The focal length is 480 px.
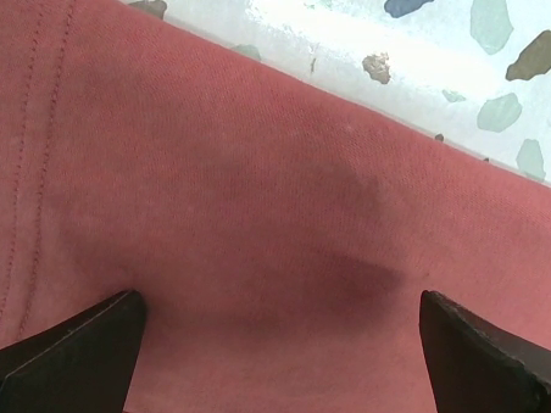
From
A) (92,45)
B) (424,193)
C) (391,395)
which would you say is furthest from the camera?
(391,395)

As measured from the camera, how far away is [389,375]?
0.556 ft

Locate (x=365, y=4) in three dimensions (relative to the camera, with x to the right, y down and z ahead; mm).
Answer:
(26, -58, 136)

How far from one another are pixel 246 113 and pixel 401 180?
51mm

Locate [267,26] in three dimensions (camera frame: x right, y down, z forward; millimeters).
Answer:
(-2, -50, 135)

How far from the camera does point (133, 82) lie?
13.1 cm

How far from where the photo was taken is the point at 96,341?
0.380 ft

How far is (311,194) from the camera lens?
14.4cm

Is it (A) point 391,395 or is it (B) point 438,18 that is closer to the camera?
(B) point 438,18

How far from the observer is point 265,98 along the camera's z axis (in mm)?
136

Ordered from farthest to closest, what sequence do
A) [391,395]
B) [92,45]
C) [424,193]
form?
[391,395] → [424,193] → [92,45]

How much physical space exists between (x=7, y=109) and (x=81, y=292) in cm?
5.6

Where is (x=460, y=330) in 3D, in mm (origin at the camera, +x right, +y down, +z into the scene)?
(43, 29, 106)

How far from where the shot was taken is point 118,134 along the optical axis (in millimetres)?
134

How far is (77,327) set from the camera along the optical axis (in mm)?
111

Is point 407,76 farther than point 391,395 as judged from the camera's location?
No

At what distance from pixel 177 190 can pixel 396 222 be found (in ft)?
0.225

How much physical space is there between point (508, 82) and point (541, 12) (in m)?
0.022

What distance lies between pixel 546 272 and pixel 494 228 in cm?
3.0

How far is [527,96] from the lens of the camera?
0.150 meters

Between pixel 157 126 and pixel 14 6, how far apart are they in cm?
4.4

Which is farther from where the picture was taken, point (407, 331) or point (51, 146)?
point (407, 331)

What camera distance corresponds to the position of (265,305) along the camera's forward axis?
0.510 ft
